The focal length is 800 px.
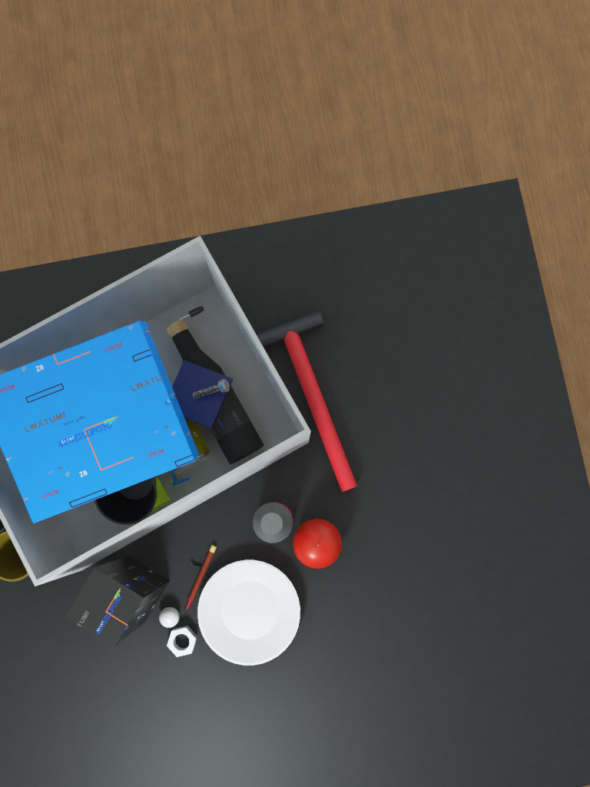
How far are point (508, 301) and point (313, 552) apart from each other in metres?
0.505

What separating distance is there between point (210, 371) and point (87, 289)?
0.263 meters

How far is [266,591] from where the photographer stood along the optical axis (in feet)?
3.986

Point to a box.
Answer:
(91, 421)

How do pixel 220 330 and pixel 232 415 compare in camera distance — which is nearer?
pixel 232 415

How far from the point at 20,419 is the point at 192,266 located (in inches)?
12.62

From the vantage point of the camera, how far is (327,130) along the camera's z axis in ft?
7.362

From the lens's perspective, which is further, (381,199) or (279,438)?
(381,199)

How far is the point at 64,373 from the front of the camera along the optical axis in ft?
3.337

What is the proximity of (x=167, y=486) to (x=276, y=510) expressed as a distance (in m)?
0.214

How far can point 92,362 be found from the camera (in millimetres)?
1017

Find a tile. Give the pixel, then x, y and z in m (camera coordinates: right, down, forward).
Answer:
(197,382), at (-0.144, -0.017, 1.186)

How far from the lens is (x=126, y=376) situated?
1020mm

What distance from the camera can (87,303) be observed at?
1.060 meters

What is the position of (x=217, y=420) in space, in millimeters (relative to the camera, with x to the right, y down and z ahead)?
(-117, 40, 1193)

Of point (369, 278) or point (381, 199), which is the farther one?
point (381, 199)

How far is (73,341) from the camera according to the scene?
1.173 metres

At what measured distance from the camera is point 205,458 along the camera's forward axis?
3.976ft

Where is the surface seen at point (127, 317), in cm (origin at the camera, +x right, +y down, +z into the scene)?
(-25.2, -11.5, 119.8)
